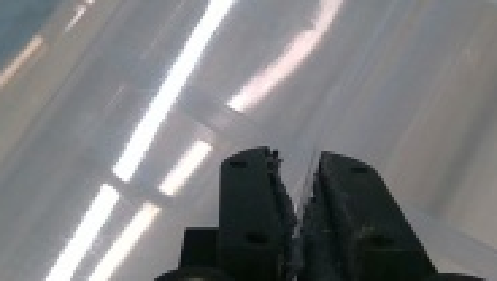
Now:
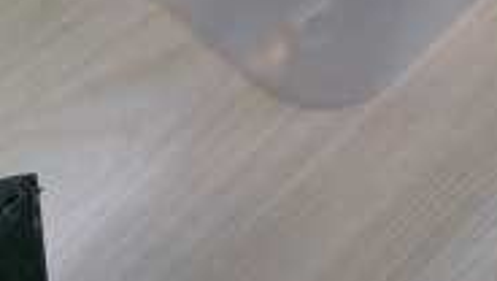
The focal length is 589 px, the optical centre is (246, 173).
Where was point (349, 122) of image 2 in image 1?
out of view
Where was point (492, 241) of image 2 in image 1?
out of view
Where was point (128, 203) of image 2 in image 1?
out of view
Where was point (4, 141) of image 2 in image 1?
out of view
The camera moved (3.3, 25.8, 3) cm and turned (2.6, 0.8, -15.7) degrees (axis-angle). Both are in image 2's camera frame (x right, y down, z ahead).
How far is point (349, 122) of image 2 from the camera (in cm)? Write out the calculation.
In image 1: out of view, so can't triangulate
Depth by eye ≈ 17.9 cm
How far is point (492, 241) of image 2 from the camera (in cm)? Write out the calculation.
In image 1: out of view, so can't triangulate
Depth by eye ≈ 16.1 cm
